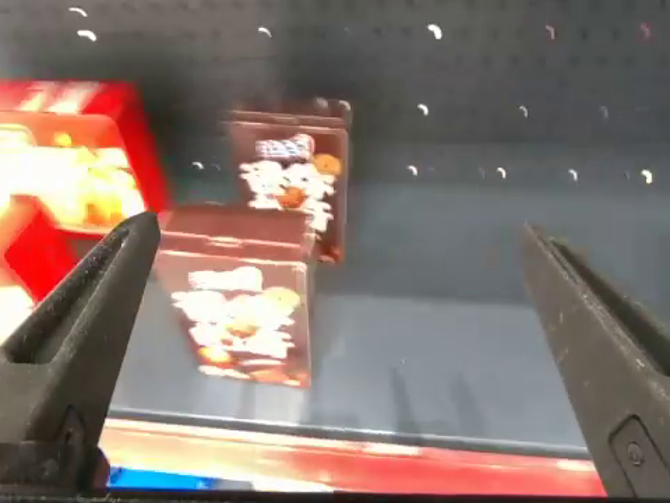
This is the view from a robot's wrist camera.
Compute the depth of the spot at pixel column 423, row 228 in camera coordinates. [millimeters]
481 millimeters, roughly.
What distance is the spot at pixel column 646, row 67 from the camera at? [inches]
Around 17.1 inches.
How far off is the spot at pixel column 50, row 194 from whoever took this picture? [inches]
15.8 inches, roughly.
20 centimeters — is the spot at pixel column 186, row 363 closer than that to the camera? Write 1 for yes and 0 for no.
0
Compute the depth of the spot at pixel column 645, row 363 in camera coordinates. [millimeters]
80 millimeters or so.
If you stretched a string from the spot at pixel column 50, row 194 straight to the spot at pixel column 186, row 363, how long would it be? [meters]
Best guess: 0.203 meters.
